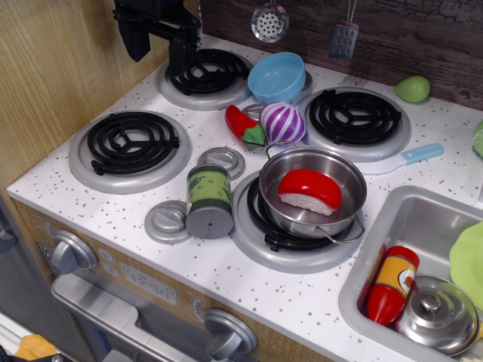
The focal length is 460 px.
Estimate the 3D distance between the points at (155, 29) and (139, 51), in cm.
4.8
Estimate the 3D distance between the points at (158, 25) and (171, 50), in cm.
3.1
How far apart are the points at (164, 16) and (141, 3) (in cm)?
2.5
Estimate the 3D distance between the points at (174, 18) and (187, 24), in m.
0.015
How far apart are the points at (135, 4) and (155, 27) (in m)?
0.029
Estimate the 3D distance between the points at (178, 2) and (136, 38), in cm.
6.3
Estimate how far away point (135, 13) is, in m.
0.471
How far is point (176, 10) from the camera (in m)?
0.448
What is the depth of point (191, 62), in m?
0.493
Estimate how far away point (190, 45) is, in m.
0.454
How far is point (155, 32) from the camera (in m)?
0.464
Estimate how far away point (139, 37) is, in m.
0.491
